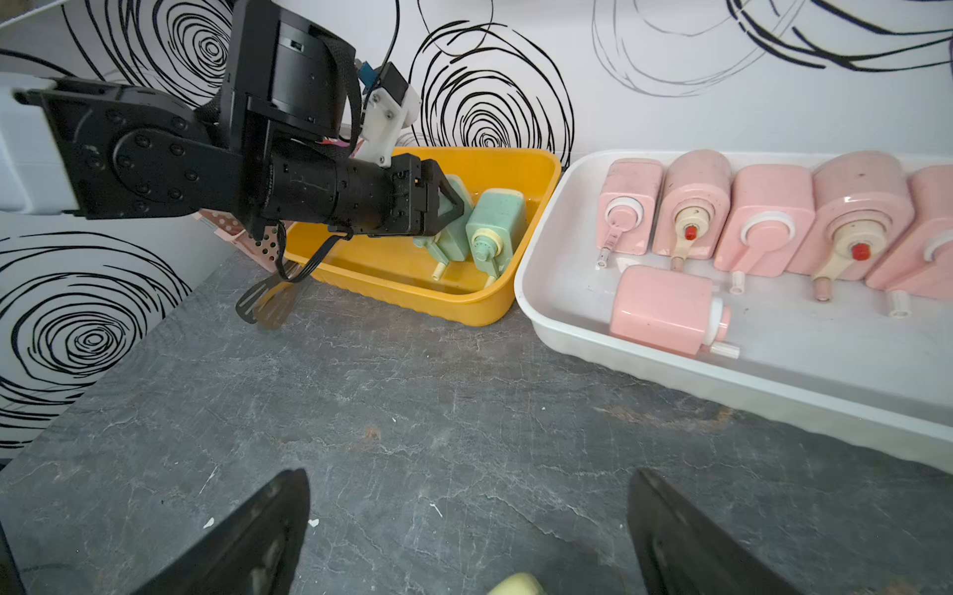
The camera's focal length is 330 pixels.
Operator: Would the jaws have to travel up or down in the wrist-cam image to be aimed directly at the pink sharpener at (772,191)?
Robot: up
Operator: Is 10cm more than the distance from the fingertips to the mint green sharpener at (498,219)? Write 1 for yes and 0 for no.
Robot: 0
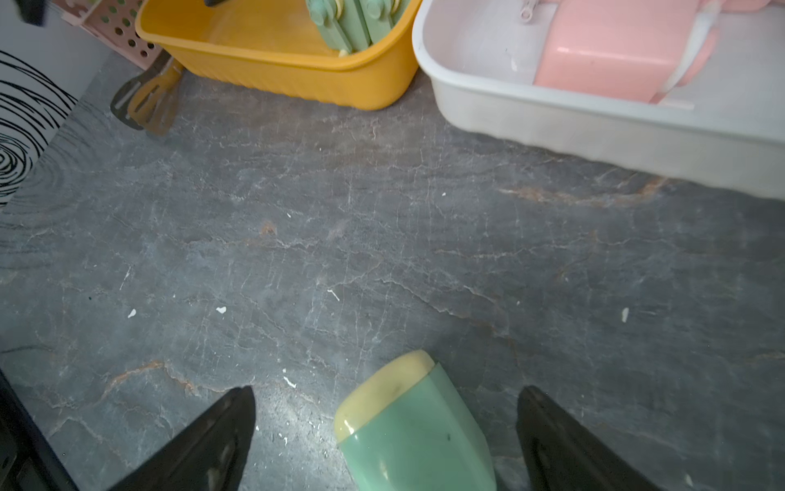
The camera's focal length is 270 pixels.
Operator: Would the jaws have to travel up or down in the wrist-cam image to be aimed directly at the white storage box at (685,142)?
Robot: up
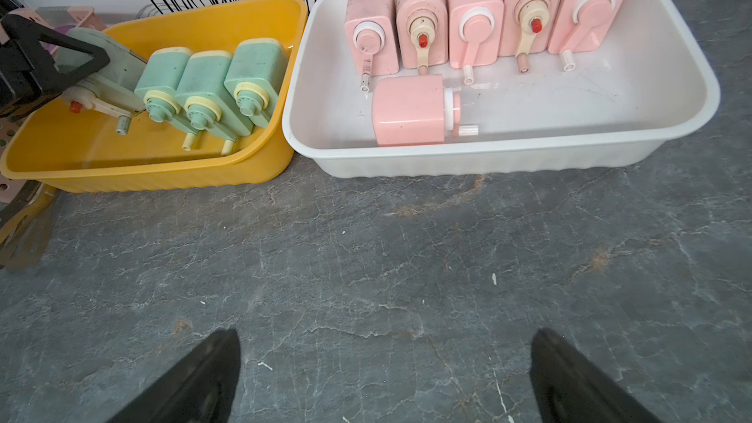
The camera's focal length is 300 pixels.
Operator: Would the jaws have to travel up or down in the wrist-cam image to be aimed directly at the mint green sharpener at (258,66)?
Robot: up
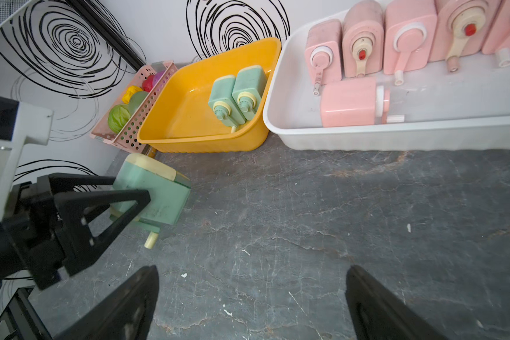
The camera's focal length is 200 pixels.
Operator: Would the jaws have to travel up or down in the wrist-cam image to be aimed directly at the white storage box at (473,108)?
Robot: up
